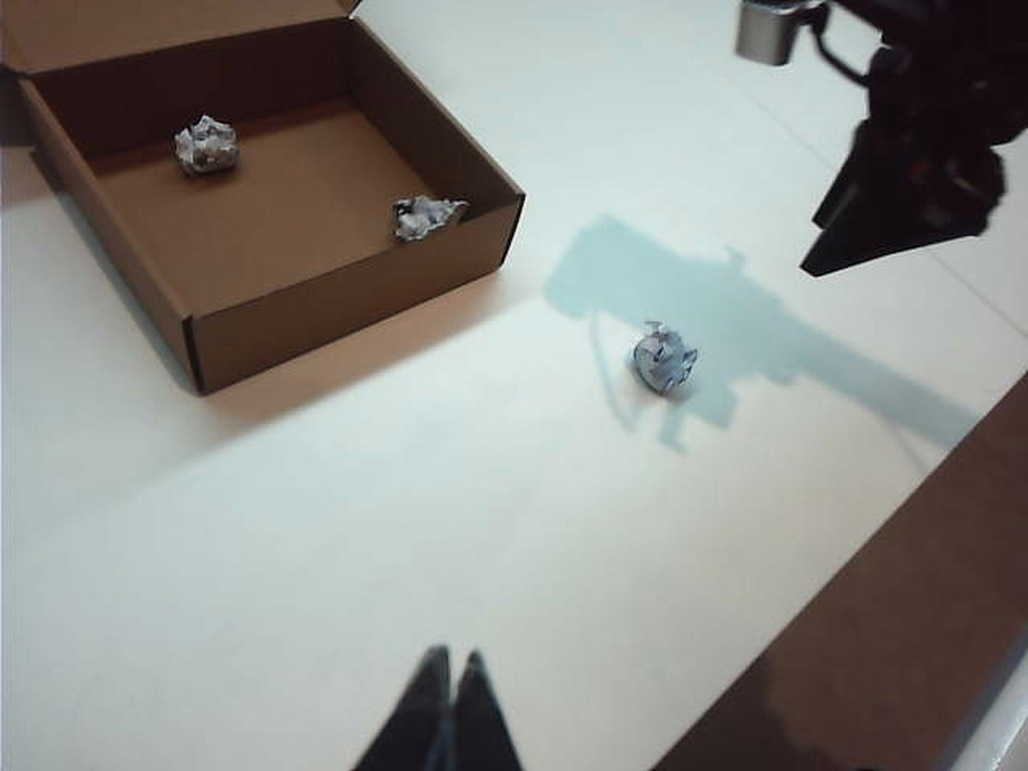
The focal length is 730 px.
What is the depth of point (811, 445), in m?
0.469
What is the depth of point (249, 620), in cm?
33.0
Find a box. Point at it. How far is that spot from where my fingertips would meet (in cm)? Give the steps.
Where the fingertips would meet: pixel (456, 679), depth: about 9.5 cm
Box: pixel (265, 193), depth: about 47.0 cm
Ahead = object depth - fingertip depth = 47.0 - 9.5 = 37.5 cm
Right of the fingertips: about -15.9 cm
Down from the fingertips: about -16.3 cm
Distance = sqrt(ahead^2 + right^2 + down^2) = sqrt(37.5^2 + (-15.9)^2 + (-16.3)^2) = 43.9 cm
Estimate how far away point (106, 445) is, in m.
0.358
